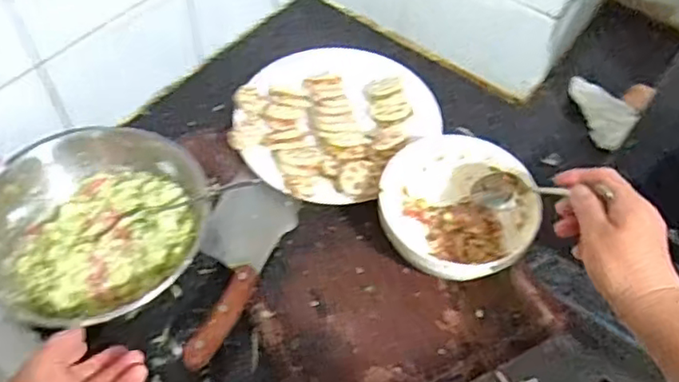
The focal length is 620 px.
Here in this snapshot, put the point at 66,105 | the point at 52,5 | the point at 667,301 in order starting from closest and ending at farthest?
the point at 667,301, the point at 52,5, the point at 66,105

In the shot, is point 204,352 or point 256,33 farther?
point 256,33

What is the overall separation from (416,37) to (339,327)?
0.444 metres

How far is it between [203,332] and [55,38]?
1.102 feet

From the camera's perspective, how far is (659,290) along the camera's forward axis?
0.415 meters

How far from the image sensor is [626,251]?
17.24 inches

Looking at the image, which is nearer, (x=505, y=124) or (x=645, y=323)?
(x=645, y=323)

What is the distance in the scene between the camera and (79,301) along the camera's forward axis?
59.7 cm

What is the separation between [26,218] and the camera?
63.4 cm

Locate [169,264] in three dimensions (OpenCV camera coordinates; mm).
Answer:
(-165, 72, 599)

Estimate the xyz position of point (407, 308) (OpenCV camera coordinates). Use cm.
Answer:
(6.8, 11.7, 61.1)

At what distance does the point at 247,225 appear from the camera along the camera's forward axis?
0.657m

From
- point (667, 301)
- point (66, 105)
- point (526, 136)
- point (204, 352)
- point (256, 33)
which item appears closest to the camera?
point (667, 301)

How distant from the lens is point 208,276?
0.653 metres

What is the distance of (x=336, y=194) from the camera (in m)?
0.652

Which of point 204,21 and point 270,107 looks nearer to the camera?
point 270,107

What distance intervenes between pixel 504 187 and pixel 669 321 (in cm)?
23.7

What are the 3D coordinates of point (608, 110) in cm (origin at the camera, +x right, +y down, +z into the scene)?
(33.6, -10.0, 77.0)

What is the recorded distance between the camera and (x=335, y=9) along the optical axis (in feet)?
2.936

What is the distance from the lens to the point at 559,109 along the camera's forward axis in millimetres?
796

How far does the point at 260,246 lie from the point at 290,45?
355 mm

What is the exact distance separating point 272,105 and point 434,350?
1.084ft

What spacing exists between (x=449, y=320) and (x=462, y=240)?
0.084m
